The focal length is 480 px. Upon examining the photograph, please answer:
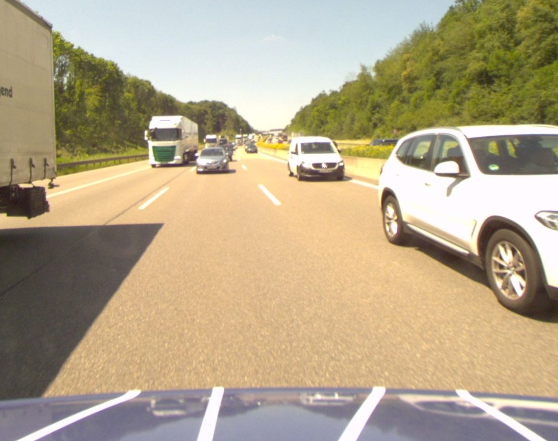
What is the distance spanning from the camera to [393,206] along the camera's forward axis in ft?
22.9

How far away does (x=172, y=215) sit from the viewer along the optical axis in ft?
36.9

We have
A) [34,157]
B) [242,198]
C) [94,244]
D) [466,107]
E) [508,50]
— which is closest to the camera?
[34,157]

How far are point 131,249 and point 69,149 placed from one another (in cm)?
6872

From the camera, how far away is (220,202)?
13.6m

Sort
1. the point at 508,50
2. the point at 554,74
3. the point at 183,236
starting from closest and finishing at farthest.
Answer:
the point at 183,236, the point at 554,74, the point at 508,50

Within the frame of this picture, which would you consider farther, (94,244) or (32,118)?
(94,244)

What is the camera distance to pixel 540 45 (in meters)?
60.3

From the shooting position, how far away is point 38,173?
7.77 metres

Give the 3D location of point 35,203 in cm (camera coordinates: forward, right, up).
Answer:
(770, -422, 27)

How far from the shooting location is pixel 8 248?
7779 mm

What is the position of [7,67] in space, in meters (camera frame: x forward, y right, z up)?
(6.41, -4.12, 2.26)

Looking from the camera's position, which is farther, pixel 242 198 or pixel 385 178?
pixel 242 198

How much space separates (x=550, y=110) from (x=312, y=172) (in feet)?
131

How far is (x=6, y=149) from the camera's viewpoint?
258 inches

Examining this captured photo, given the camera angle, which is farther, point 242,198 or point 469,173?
point 242,198

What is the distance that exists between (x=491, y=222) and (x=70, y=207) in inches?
441

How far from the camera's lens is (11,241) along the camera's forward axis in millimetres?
8384

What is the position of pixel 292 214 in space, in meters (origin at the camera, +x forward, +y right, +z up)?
(11.25, 0.19, 0.18)

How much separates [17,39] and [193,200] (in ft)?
25.7

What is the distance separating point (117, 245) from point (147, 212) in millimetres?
3811

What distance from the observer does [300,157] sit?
809 inches

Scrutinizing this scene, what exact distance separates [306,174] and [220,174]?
22.5ft
